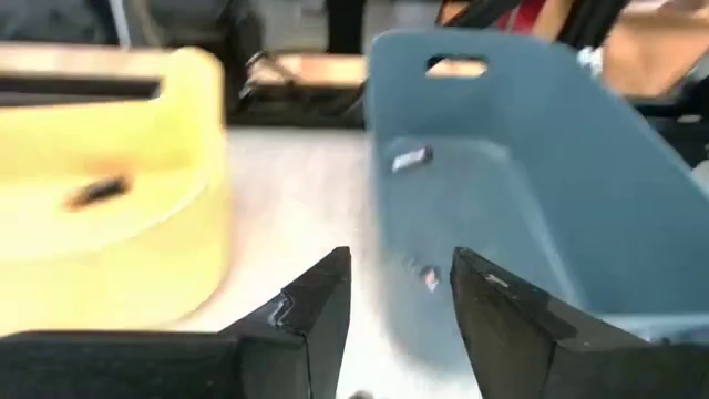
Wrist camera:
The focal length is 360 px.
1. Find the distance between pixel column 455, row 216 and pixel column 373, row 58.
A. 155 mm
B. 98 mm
A.
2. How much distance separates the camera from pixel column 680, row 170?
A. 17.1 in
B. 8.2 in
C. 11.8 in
B.
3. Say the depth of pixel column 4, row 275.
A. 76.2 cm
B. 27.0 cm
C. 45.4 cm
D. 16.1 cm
D.
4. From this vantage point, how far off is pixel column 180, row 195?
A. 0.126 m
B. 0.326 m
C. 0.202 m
B.
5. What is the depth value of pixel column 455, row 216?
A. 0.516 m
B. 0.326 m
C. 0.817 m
B.
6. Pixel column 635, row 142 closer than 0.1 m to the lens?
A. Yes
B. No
B.
